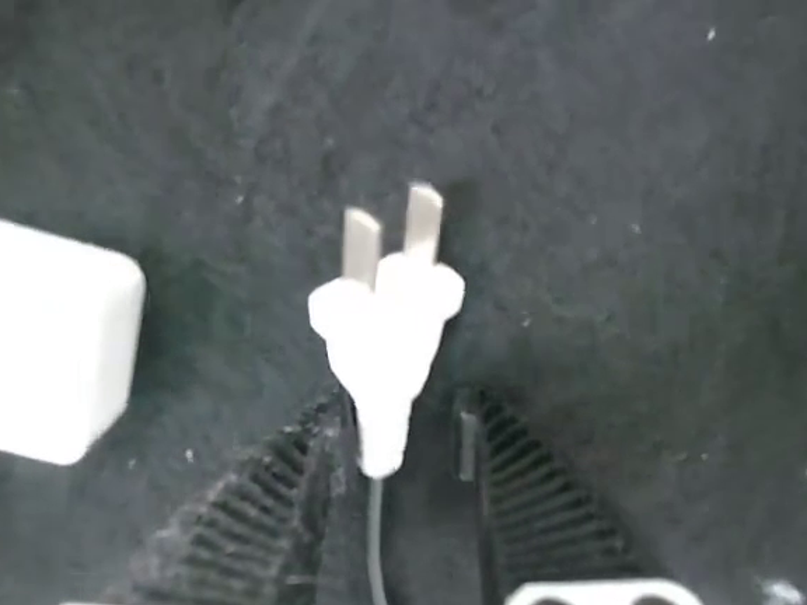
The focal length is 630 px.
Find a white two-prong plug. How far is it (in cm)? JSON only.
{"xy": [385, 315], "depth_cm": 10.5}
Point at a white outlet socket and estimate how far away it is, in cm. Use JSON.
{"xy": [46, 357], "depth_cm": 9.5}
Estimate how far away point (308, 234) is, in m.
0.11
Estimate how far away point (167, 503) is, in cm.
12.9
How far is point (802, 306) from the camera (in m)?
0.11
